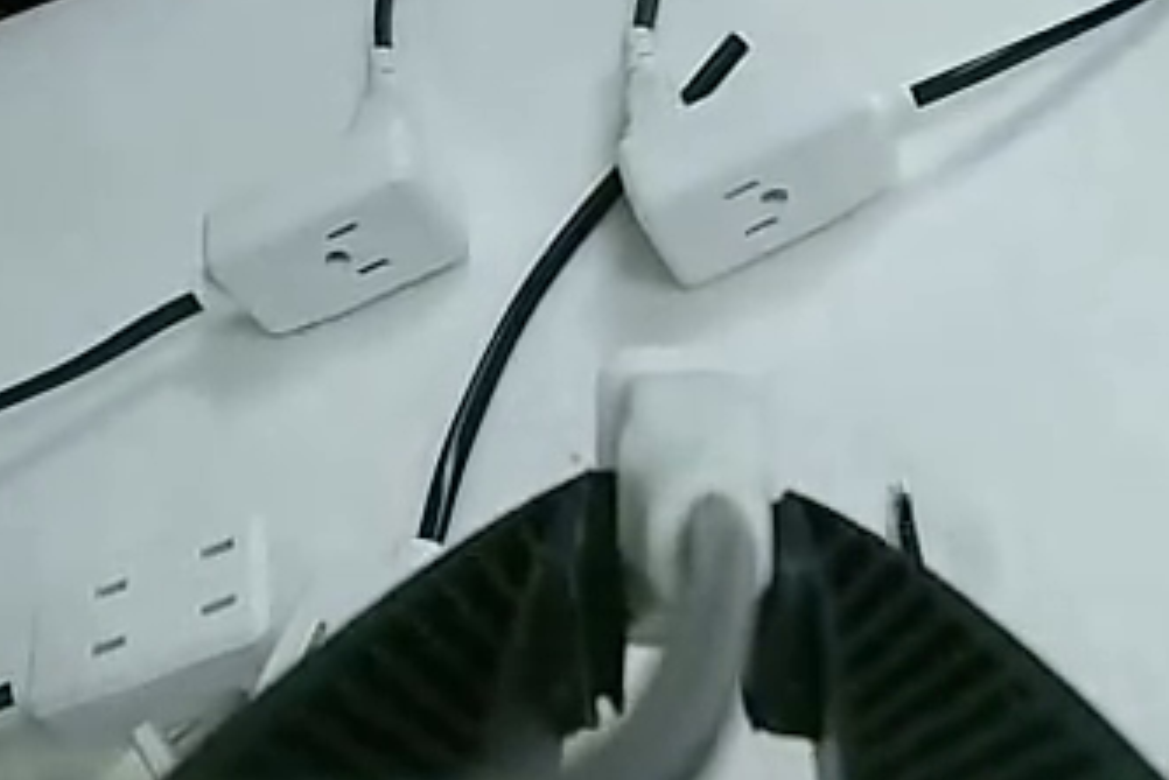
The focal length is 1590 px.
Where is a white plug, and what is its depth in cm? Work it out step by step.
Position in the image: (145, 645)
Edges: (133, 562), (169, 729)
Apparent size = √((169 - 133)² + (729 - 562)²) = 171 px
Physical size ≈ 3.1 cm
Distance = focal length × physical size / apparent size = 1590 × 3.1 / 171 = 28.8 cm
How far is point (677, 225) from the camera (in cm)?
29.8
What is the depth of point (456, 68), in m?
0.37
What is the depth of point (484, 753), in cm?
10.0
